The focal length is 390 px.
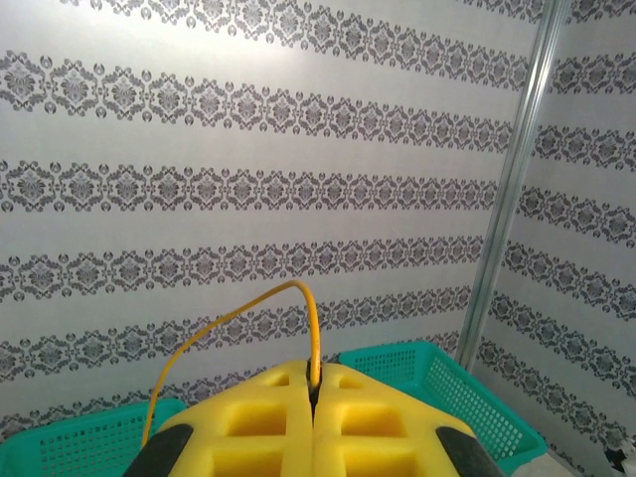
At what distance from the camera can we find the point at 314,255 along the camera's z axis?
30.39 inches

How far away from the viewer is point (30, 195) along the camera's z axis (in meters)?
0.534

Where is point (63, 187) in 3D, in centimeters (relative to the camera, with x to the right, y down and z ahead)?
(-35.1, -7.7, 54.8)

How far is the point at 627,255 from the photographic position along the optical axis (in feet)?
2.359

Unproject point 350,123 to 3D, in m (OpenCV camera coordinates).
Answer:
(0.071, -0.216, 0.714)

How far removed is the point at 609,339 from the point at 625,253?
0.560 feet

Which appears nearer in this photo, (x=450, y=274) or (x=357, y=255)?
(x=357, y=255)

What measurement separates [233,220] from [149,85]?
241mm

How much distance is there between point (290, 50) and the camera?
2.055 feet

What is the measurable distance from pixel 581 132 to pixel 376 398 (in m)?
0.920

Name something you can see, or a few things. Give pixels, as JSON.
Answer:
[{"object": "yellow cable", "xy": [298, 284]}]

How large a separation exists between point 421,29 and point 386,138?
0.673 feet

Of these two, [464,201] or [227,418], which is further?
[464,201]

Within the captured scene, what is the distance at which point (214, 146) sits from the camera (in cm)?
62.2

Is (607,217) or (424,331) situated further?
(424,331)

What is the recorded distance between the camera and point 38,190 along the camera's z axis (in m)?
0.536

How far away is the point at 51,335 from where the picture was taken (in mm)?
603

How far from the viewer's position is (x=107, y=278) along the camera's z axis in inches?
24.19
